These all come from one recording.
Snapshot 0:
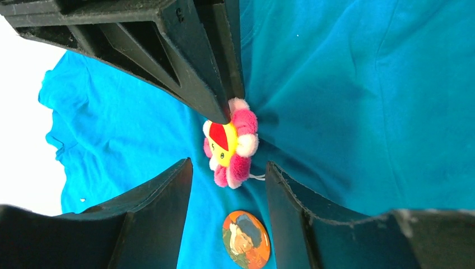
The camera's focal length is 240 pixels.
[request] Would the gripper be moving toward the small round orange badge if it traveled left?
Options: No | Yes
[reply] No
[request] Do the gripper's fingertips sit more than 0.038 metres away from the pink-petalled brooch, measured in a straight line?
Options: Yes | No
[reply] No
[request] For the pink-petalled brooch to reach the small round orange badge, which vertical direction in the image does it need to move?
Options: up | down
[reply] down
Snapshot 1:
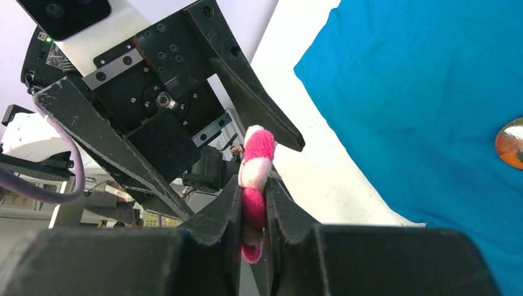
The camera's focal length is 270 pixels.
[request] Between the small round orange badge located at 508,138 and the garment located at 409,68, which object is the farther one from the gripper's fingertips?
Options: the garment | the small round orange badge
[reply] the garment
